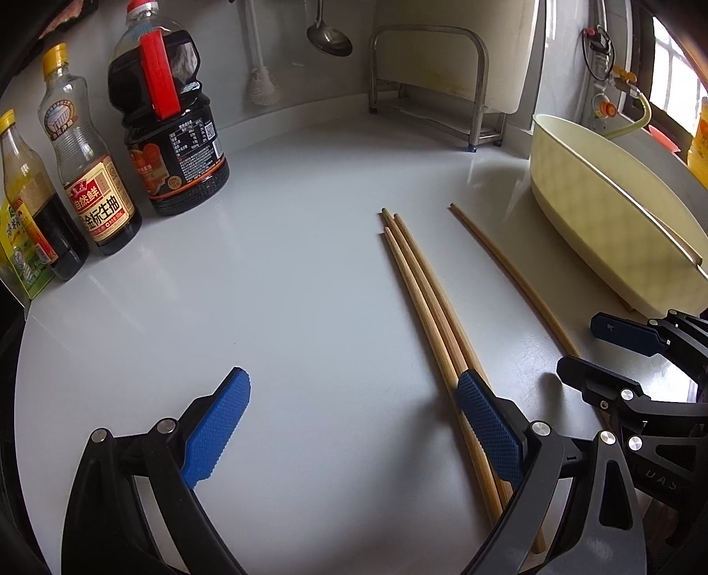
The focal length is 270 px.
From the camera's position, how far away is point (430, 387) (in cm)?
12.5

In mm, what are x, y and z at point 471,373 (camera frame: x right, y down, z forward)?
(50, 33, 105)

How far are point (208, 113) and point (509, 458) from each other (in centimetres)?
33.5

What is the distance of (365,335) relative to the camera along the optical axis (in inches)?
5.68

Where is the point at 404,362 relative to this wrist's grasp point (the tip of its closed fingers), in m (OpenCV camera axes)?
(0.026, -0.001, 0.003)

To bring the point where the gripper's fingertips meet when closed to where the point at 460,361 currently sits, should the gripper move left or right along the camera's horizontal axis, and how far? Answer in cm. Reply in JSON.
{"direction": "right", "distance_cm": 5.4}

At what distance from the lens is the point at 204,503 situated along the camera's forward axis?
8.8cm

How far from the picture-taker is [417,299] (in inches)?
5.96

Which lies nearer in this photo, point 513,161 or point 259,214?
point 259,214

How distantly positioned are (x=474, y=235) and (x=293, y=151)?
244mm

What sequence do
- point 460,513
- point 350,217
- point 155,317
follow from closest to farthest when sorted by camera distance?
1. point 460,513
2. point 155,317
3. point 350,217

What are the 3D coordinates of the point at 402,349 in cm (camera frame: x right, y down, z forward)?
(2.5, 2.8, 13.8)

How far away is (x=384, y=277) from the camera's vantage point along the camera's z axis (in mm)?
168

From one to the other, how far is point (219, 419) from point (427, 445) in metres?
0.089

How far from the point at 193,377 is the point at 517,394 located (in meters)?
0.178

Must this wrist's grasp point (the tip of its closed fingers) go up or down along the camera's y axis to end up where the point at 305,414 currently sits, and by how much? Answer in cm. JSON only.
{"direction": "down", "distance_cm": 2.2}

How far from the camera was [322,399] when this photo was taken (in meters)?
0.124

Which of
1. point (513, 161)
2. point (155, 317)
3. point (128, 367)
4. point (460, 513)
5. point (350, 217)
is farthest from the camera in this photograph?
point (513, 161)

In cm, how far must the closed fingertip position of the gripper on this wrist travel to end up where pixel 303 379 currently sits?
2.6

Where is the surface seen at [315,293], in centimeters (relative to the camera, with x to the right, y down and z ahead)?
(-2.3, -0.1, 16.3)

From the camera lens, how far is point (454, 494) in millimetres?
91

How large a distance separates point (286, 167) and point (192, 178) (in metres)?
0.106

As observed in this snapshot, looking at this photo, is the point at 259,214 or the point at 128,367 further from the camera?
the point at 259,214

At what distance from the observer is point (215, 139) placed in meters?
0.224

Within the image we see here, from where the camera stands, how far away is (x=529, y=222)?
0.201 metres

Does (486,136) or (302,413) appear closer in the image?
(302,413)

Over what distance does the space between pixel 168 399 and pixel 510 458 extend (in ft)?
0.546
